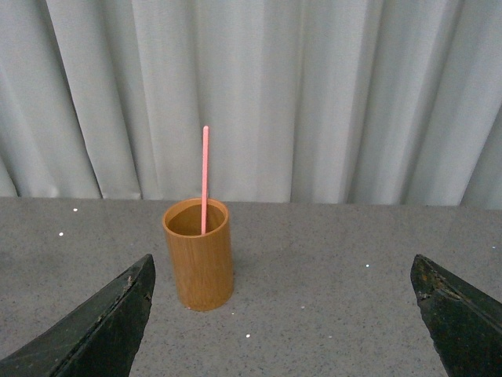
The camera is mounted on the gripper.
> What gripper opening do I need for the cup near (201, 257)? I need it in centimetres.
approx. 7.5 cm
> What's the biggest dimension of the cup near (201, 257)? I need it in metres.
approx. 0.150 m
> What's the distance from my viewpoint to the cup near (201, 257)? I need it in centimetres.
approx. 36.6 cm
